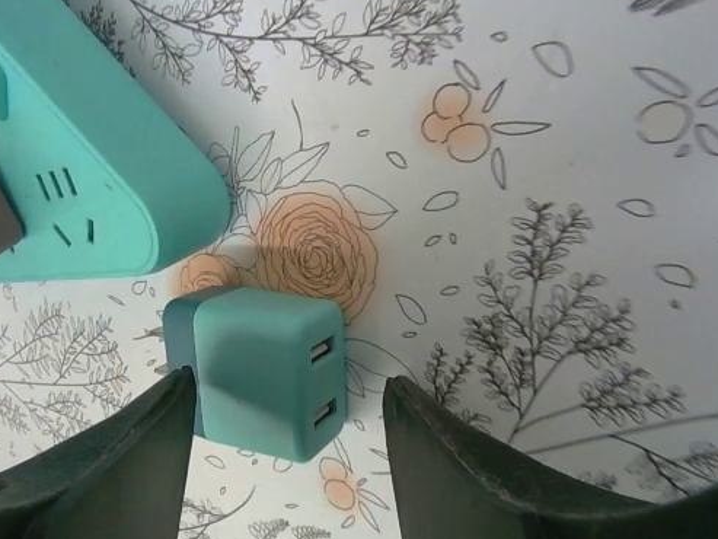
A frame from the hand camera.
Does nudging the teal triangular socket on its right side, as the camera sees it, move it closer or farther, relative to the separate teal plug?
farther
Sweeping the teal triangular socket farther from the separate teal plug: fingers go on which side of the teal triangular socket, left or right, in the camera view?
right
A caption banner slides in from one edge of the photo. From which edge, bottom or top, must it come to cover the separate teal plug before the teal triangular socket?
bottom
